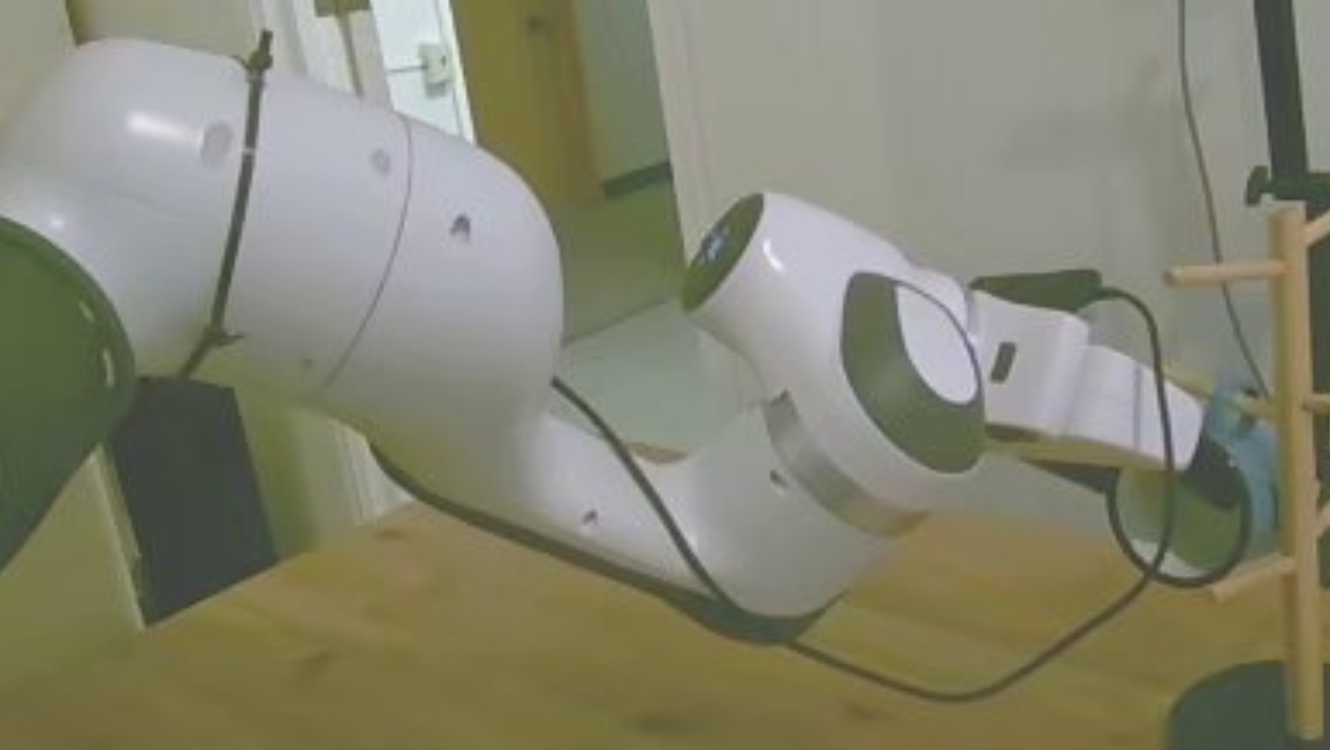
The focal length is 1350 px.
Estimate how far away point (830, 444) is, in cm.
59.9
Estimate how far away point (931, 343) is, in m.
0.675
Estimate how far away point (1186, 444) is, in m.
0.682
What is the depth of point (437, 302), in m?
0.504
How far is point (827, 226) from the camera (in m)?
0.659
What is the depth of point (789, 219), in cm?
64.8
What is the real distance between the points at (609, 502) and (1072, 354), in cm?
24.0
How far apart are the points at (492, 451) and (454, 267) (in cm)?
13.6
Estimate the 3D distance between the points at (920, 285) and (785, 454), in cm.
13.1
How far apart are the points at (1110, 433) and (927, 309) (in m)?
0.108
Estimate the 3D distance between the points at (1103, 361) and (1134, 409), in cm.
2.8
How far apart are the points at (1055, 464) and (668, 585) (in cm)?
26.4
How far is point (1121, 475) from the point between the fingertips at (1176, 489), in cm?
4.1
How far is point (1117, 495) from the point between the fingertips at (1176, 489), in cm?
4.2
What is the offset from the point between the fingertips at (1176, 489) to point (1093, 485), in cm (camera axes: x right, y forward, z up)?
-4.6, 1.9, -0.1
